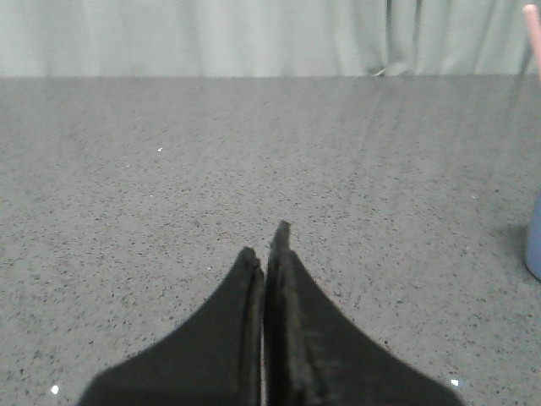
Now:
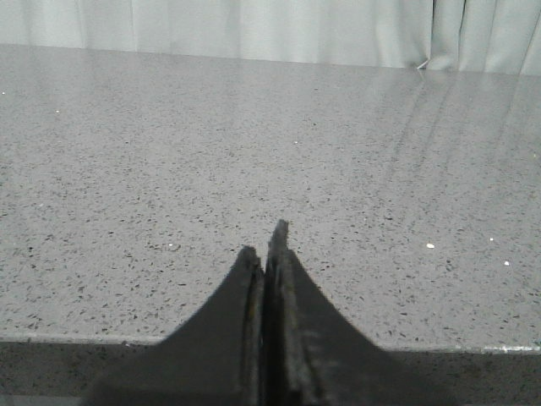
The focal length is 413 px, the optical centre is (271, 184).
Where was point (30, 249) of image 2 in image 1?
[21, 366]
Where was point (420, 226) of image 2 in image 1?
[363, 297]
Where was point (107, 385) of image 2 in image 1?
on the gripper
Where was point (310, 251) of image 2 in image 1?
hidden
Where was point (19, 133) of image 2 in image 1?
out of view
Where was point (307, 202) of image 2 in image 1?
hidden
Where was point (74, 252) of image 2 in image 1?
[59, 366]
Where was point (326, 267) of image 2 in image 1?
hidden
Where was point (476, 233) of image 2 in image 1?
[410, 300]
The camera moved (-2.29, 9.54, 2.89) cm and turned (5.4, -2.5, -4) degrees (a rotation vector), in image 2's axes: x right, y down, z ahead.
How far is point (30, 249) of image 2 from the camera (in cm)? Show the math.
Same point in image 1: (21, 366)
Lens distortion: small
With the camera's turn undone = (21, 366) rotated by (-5.4, 2.5, 4) degrees = (21, 391)
Parallax in y = 391 - 249 = 142 px
Pixels from centre = 391 - 184 = 207 px
Depth = (focal length · move down - pixels from centre · move ahead) / parallax = (413 · 9.54 - 207 · 2.89) / 142 = (3940.02 - 598.23) / 142 = 3341.79 / 142 = 23.5 cm
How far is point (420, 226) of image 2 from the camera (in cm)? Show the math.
Same point in image 1: (363, 297)
Lens distortion: small
With the camera's turn undone = (363, 297) rotated by (-5.4, 2.5, 4) degrees = (376, 349)
Parallax in y = 349 - 226 = 123 px
Pixels from centre = 349 - 184 = 165 px
Depth = (focal length · move down - pixels from centre · move ahead) / parallax = (413 · 9.54 - 165 · 2.89) / 123 = (3940.02 - 476.85) / 123 = 3463.17 / 123 = 28.2 cm
